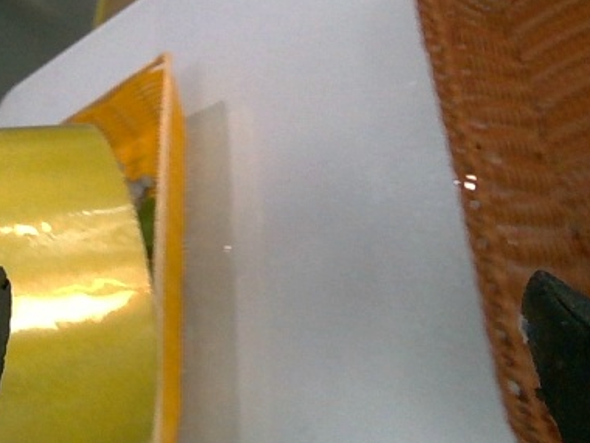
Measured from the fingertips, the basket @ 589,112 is 32.9 cm away.
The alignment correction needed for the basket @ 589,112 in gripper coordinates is 20.6 cm right and 8.9 cm down.
